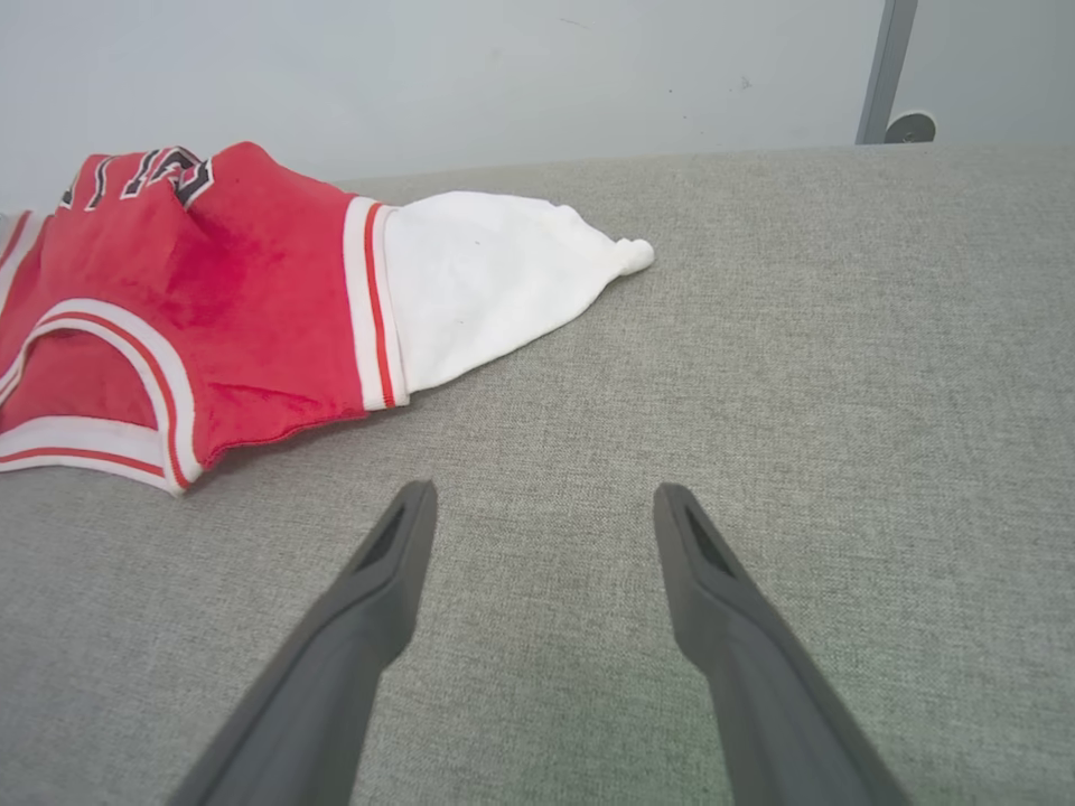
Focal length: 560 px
The width of the white sleeve at 501,264 is 10.0cm.
Between the grey vertical strip at 879,115 and the garment at 227,306, the more distant from the lens is the grey vertical strip.
